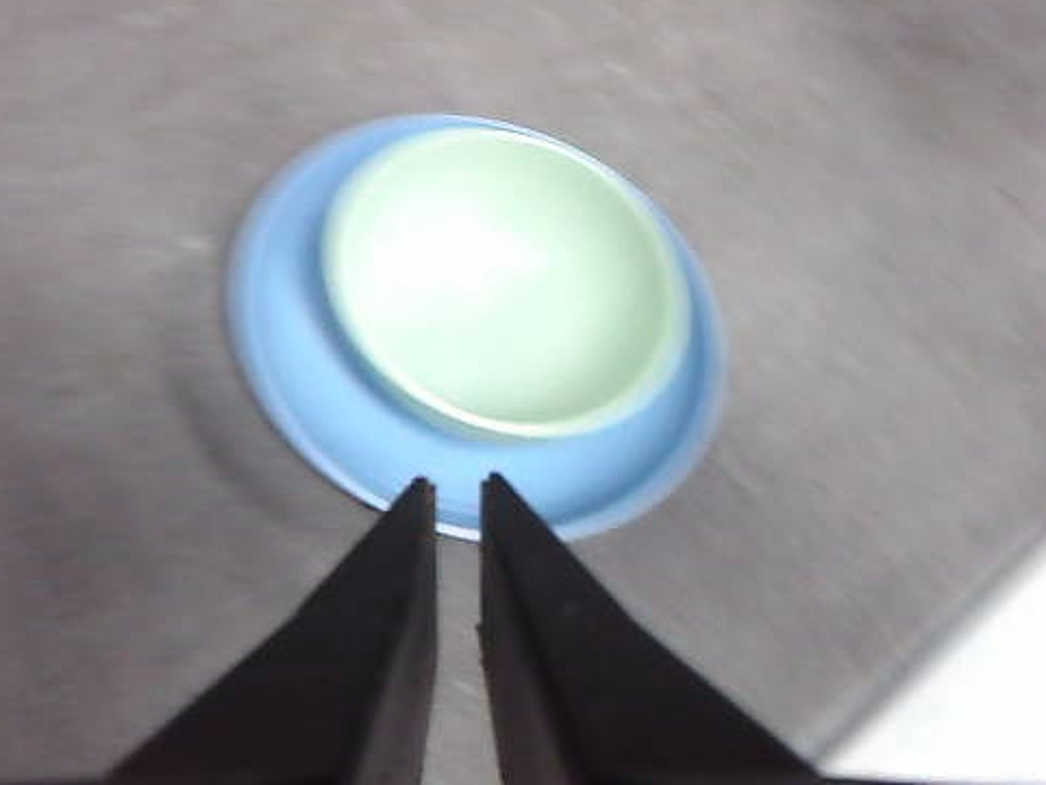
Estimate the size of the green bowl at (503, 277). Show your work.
True size ≈ 14.6 cm
Opposite edges: (327, 283), (686, 283)
Apparent size = 686 − 327 = 359 px
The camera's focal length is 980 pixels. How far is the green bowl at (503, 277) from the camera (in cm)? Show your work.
Depth = focal length × true size ÷ apparent size = 980 × 14.6 ÷ 359 = 39.9 cm
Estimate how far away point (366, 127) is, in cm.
48.0
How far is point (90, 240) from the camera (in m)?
0.419
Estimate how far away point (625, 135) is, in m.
0.510
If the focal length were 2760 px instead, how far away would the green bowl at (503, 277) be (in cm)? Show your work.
Depth = focal length × true size ÷ apparent size = 2760 × 14.6 ÷ 359 = 112.2 cm
